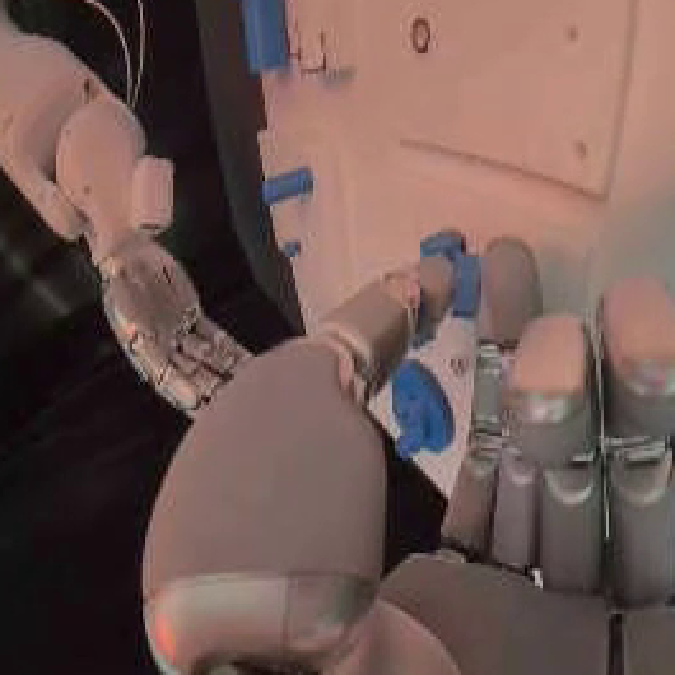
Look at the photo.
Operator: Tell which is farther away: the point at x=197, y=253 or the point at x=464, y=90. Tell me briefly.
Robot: That would be the point at x=197, y=253.
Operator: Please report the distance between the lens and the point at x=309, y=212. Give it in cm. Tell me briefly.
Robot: Close to 28.2 centimetres.
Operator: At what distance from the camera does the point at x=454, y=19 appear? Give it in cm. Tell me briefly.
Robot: 11.2 centimetres or so.
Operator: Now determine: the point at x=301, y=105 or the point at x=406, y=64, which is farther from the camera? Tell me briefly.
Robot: The point at x=301, y=105.
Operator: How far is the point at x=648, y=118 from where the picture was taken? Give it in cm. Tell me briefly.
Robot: It's about 6.9 centimetres away.
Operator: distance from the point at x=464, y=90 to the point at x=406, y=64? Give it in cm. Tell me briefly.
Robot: Estimated: 3.8 centimetres.
